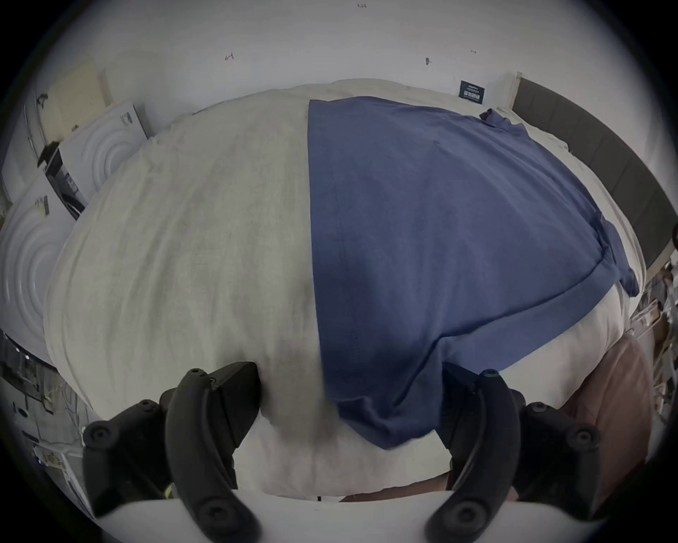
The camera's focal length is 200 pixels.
The z-distance from the camera to the spot at (370, 302) is fourteen centimetres.
Of the spot at (462, 182) and the spot at (310, 276), the lower depth value goes to the spot at (310, 276).
The spot at (273, 425) is at a depth of nine centimetres.
For the spot at (388, 126) versus the spot at (250, 176), closer to the camera is the spot at (250, 176).
In this image, the depth of the spot at (474, 227) is roughly fourteen centimetres.
Measured point to point, the spot at (250, 176) and the spot at (310, 276) are fourteen centimetres apart.
The segment joining the spot at (370, 302) and the spot at (273, 425) has a length of ten centimetres.
